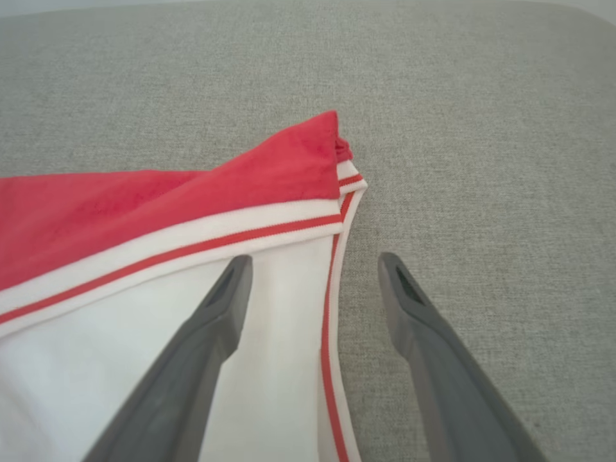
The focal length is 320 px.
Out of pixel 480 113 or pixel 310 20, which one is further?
pixel 310 20

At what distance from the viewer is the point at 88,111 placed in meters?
0.205

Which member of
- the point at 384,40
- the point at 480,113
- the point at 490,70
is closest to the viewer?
the point at 480,113

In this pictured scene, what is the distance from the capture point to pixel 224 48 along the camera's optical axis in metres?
0.240

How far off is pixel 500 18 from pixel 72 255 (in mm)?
356

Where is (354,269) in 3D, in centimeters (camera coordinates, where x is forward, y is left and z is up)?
(14.2, -2.2, -1.8)

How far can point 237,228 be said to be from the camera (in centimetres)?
13.4

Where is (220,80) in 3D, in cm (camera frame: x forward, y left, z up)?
(21.6, 5.7, 9.9)

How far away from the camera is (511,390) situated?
0.381 ft

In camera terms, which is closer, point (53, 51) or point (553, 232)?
point (553, 232)

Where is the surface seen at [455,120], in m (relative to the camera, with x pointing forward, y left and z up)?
(0.190, -0.090, 0.067)

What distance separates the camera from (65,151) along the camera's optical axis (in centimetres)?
18.6

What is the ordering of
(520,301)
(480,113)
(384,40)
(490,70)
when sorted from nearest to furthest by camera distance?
1. (520,301)
2. (480,113)
3. (490,70)
4. (384,40)

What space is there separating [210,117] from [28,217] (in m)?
0.108

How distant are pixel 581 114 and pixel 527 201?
0.314ft

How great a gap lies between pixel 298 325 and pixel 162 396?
0.233ft

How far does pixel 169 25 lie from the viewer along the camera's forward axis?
265 mm

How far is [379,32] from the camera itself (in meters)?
0.251

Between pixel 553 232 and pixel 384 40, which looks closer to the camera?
pixel 553 232

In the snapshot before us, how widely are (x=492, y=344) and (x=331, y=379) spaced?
0.070 metres

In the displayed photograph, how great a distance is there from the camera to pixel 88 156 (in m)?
0.183

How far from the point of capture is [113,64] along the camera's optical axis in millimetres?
233

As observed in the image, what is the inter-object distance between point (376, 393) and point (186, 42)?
27.0 cm
